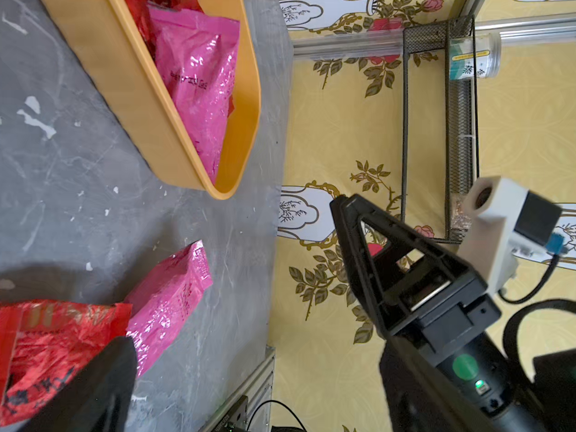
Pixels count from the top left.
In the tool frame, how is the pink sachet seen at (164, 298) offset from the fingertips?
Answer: 0.070 m to the left, then 0.099 m down, then 0.114 m forward
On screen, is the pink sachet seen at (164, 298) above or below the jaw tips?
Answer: above
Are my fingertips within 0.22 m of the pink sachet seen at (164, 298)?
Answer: yes
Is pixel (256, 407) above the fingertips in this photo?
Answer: no
